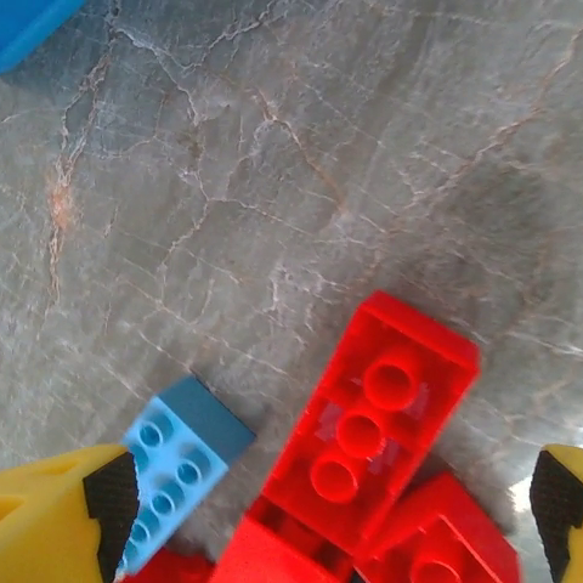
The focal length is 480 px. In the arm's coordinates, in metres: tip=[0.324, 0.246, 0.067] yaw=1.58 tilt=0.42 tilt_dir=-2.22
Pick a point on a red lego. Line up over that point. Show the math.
Red lego: at (401, 371)
Where the gripper would land: (370, 406)
Gap right in the picture: about 0.007 m
Gap up in the picture: about 0.009 m
Picture right, in the arm's axes = (cos(yaw), sin(yaw)) = (cos(1.58), sin(1.58)) = (-0.009, 1.000)
Picture up, in the arm's axes = (-sin(yaw), cos(yaw)) = (-1.000, -0.009)
Move = gap right * picture right + gap up * picture up = 0.007 * (-0.009, 1.000) + 0.009 * (-1.000, -0.009) = (-0.009, 0.007) m
New position = tip + move = (0.324, 0.246) + (-0.009, 0.007) = (0.315, 0.253) m
Length of the move = sqrt((-0.009)^2 + 0.007^2) = 0.011 m
Lined up before the move (within 0.02 m)? 0.011 < 0.02, so yes
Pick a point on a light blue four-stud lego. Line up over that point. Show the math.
Light blue four-stud lego: at (185, 440)
Where the gripper would land: (370, 406)
Gap right in the picture: about -0.057 m
Gap up in the picture: about -0.020 m
Picture right, in the arm's axes = (cos(yaw), sin(yaw)) = (cos(1.58), sin(1.58)) = (-0.009, 1.000)
Picture up, in the arm's axes = (-sin(yaw), cos(yaw)) = (-1.000, -0.009)
Move = gap right * picture right + gap up * picture up = -0.057 * (-0.009, 1.000) + (-0.020) * (-1.000, -0.009) = (0.021, -0.057) m
New position = tip + move = (0.324, 0.246) + (0.021, -0.057) = (0.345, 0.189) m
Length of the move = sqrt(0.021^2 + (-0.057)^2) = 0.061 m
Lined up before the move (within 0.02 m)? 0.061 >= 0.02, so no
